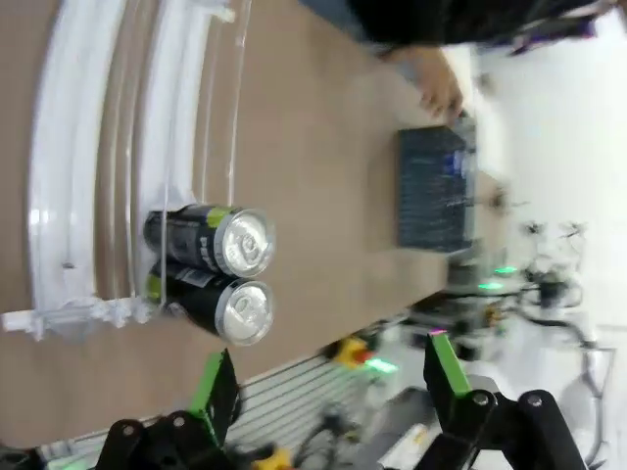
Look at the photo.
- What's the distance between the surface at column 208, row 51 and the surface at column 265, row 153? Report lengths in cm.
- 16.1 centimeters
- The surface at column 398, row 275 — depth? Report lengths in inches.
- 32.7 inches
